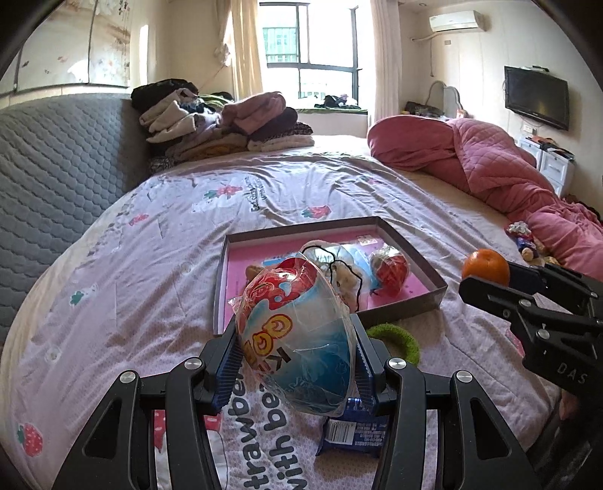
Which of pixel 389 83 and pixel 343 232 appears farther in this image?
pixel 389 83

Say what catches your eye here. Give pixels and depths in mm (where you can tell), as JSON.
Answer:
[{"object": "blue packet", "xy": [354, 430], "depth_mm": 154}, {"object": "tray", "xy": [426, 279], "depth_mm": 313}, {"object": "wrapped egg", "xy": [297, 336], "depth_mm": 76}, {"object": "bed", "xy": [150, 264], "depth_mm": 380}, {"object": "pink quilt", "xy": [490, 166]}]

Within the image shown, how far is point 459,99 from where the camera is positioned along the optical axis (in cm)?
183.0

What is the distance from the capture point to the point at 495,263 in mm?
110

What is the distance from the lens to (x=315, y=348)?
7.4 centimetres

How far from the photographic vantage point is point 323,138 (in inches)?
56.10

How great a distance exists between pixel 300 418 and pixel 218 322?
0.14 m

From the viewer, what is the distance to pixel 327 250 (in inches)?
11.81

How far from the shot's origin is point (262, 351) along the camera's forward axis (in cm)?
7.9

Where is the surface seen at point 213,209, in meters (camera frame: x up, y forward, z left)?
(0.126, 0.556, 0.214)

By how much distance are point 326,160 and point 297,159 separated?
4.58 inches

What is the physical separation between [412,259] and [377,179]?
0.44 meters

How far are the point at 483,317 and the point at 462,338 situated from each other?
0.192ft

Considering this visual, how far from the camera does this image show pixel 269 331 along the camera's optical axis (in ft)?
0.26

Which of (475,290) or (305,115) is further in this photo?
(305,115)

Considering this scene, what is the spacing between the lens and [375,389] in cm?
6.7

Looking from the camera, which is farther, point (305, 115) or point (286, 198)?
point (305, 115)

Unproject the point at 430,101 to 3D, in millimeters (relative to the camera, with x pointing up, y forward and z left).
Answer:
(2254, 2355, -1902)
